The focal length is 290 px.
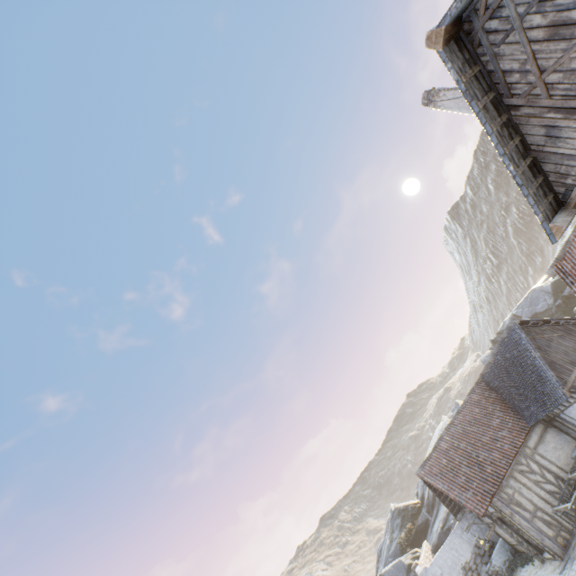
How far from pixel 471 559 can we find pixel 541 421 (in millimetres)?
9649

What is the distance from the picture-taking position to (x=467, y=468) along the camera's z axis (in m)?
15.8

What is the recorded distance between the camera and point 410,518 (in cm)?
3167

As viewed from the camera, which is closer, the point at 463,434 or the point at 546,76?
the point at 546,76

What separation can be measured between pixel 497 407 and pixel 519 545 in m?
6.90

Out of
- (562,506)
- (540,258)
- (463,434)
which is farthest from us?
(540,258)

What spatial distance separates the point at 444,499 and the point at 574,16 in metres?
22.6

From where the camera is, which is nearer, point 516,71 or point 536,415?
point 516,71

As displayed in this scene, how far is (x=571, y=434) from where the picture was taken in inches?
582

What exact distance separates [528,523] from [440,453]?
4843 millimetres

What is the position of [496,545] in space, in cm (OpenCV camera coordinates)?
(1232, 1525, 1703)

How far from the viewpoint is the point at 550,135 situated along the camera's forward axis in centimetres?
539

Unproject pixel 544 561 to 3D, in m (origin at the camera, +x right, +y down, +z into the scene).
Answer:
(12.22, 13.03, 13.74)

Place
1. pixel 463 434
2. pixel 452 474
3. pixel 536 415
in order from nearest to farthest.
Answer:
pixel 536 415
pixel 452 474
pixel 463 434

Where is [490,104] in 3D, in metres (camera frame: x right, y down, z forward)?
(3.84, -3.49, 5.48)

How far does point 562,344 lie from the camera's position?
45.3ft

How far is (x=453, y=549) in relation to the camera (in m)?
17.8

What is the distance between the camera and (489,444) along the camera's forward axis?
16.0 meters

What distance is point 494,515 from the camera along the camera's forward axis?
15.0m

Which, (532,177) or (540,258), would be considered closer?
(532,177)

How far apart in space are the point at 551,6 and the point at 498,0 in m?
0.78

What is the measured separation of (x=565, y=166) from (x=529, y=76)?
182 cm

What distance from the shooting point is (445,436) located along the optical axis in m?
18.3
